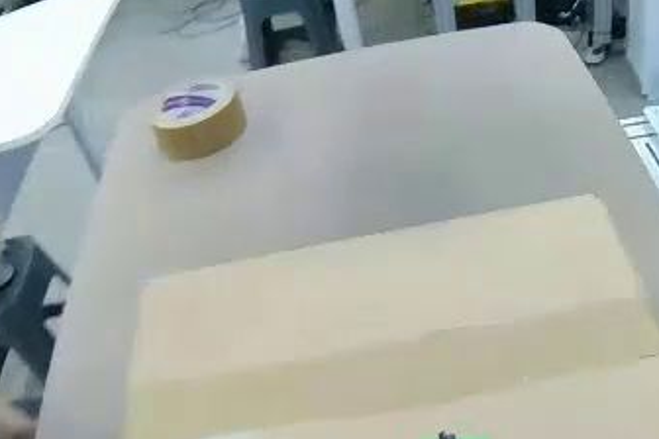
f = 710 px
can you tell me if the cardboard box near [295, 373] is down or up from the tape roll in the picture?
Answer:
Down
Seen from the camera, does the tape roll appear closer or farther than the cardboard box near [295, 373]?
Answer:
Farther
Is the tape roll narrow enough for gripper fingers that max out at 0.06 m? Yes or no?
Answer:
No
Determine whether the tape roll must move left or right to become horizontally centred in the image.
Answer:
Right
